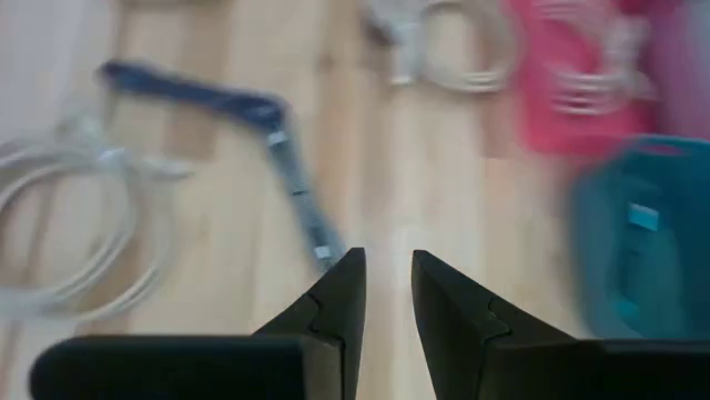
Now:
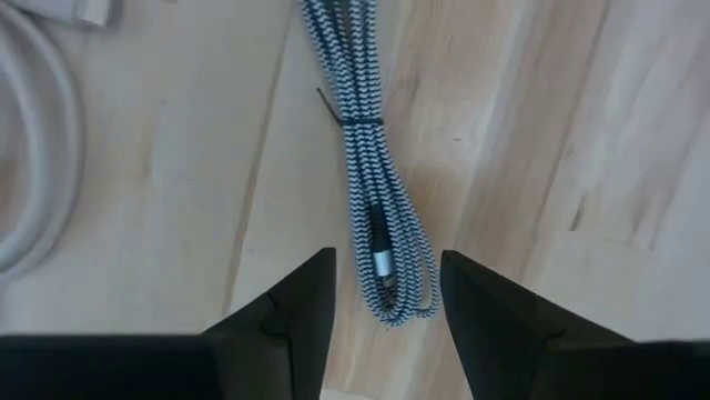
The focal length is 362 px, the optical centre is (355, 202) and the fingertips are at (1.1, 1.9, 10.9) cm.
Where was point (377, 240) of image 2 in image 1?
[313, 242]
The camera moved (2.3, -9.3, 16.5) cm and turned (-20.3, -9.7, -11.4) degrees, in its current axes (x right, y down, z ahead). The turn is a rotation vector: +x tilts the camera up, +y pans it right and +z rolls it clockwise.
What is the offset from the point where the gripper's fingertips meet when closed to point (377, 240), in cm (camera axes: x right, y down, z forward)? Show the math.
Match in image 1: (313, 242)
Lens distortion: small
Corrected for the turn = (313, 242) rotated by (20.3, 9.7, 11.4) degrees = (380, 109)
Parallax in y = 109 - 240 = -131 px
Pixels from centre = 109 - 202 = -93 px
Depth = (focal length * move down - pixels from centre * move ahead) / parallax = (362 * (-9.3) - (-93) * 16.5) / (-131) = (-3366.6 - (-1534.5)) / (-131) = -1832.1 / (-131) = 14.0 cm
Right of the camera = (x - centre x) * depth / focal length = (377 - 355) * 14.0 / 362 = 0.9 cm
Down from the camera = (y - centre y) * depth / focal length = (240 - 202) * 14.0 / 362 = 1.5 cm
From the fingertips = (right, down, depth) - fingertips = (0.9, 1.5, 14.0) - (1.1, 1.9, 10.9) = (-0.2, -0.4, 3.1) cm
Is that point where the fingertips would close? no
